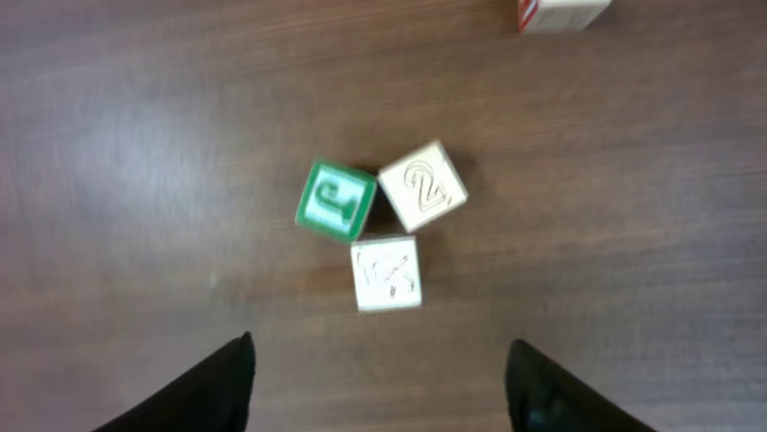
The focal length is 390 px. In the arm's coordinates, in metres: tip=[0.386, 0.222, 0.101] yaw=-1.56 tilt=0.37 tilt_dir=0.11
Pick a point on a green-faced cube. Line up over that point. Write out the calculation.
Green-faced cube: pixel (339, 191)
Where the gripper would land: (387, 281)
Offset right in the image ≈ -0.023 m
Offset up in the image ≈ 0.040 m
Image right, in the arm's axes = (cos(yaw), sin(yaw)) = (cos(-1.56), sin(-1.56)) = (0.011, -1.000)
Image up, in the arm's axes = (-sin(yaw), cos(yaw)) = (1.000, 0.011)
Move = offset right * image right + offset up * image up = -0.023 * (0.011, -1.000) + 0.040 * (1.000, 0.011) = (0.040, 0.023) m
Target = tip + move = (0.386, 0.222) + (0.040, 0.023) = (0.426, 0.245) m
Length of the move = sqrt(0.040^2 + 0.023^2) = 0.046 m
Lined up before the move (within 0.02 m)? 0.046 >= 0.02, so no
